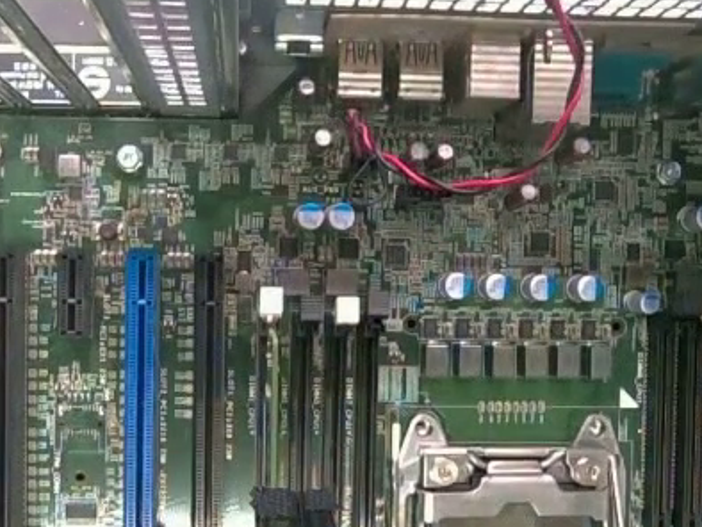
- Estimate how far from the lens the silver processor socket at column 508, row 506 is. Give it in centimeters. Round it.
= 22
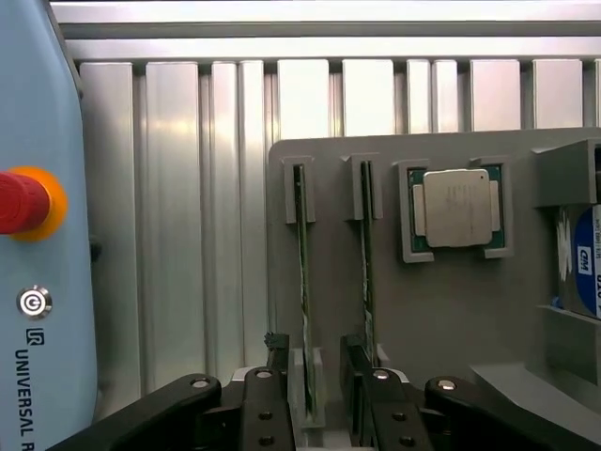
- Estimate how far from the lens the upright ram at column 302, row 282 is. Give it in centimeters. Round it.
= 21
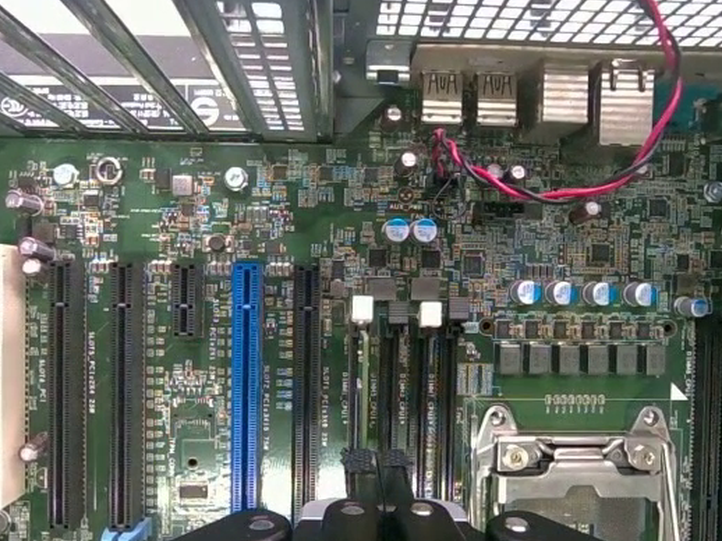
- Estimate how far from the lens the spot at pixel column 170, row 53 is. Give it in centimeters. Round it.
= 12
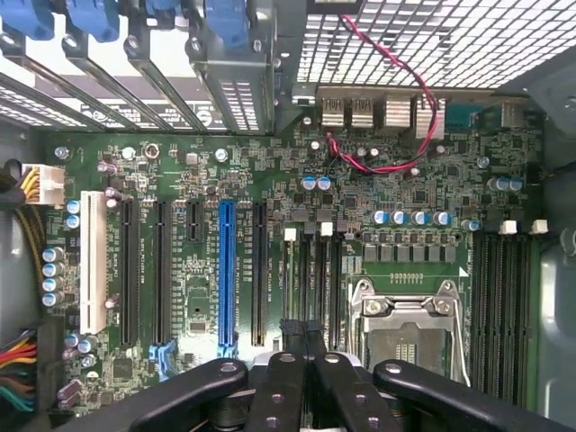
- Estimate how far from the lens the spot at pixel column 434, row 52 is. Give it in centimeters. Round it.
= 15
